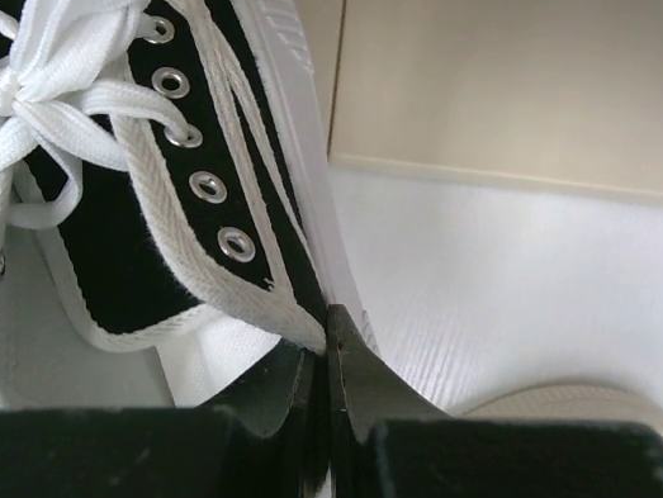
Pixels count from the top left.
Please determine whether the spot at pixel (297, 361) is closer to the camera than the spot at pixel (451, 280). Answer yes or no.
Yes.
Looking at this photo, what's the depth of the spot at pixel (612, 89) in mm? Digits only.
271
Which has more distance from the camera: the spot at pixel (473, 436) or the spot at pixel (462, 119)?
spot at pixel (462, 119)
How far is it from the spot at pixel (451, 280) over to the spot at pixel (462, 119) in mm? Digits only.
91
